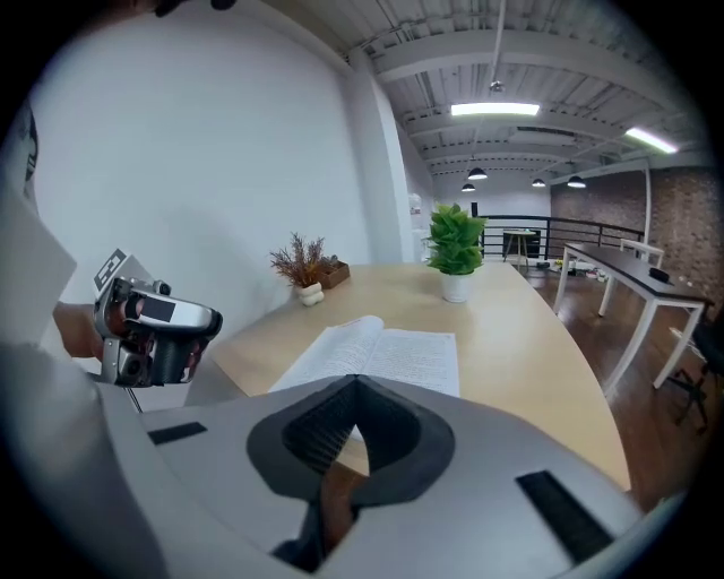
> What distance separates the book @ (x=379, y=353) from the camera?
[A] 130 mm [B] 350 mm [C] 213 mm
B
> What distance separates the point at (x=391, y=390) from the camera?
[A] 168 mm [B] 86 mm
B
> What distance separates the point at (x=361, y=196) from the camera?
[A] 5334 mm [B] 2136 mm [C] 3375 mm [D] 1352 mm
D
> What distance separates the point at (x=261, y=371) from the camera?
[A] 102 mm [B] 358 mm [C] 155 mm [D] 235 mm
B
